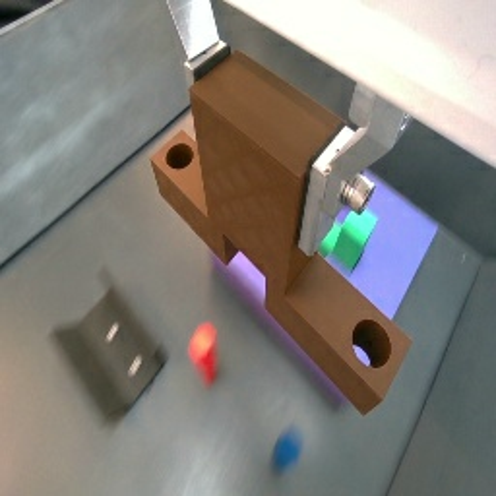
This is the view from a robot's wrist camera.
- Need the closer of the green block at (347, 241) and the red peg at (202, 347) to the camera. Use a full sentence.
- Comparing how far the green block at (347, 241) and the red peg at (202, 347) are from the camera, the nearer is the red peg.
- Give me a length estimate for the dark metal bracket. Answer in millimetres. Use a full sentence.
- The true length of the dark metal bracket, not its pixel size, is 115 millimetres.
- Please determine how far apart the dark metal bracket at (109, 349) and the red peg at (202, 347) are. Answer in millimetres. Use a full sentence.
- The straight-line distance between the dark metal bracket at (109, 349) and the red peg at (202, 347) is 167 millimetres.
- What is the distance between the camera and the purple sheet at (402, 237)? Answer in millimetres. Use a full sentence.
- The z-distance from the camera to the purple sheet at (402, 237) is 420 millimetres.
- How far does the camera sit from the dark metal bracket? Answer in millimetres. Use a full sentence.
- The camera depth at the dark metal bracket is 399 millimetres.
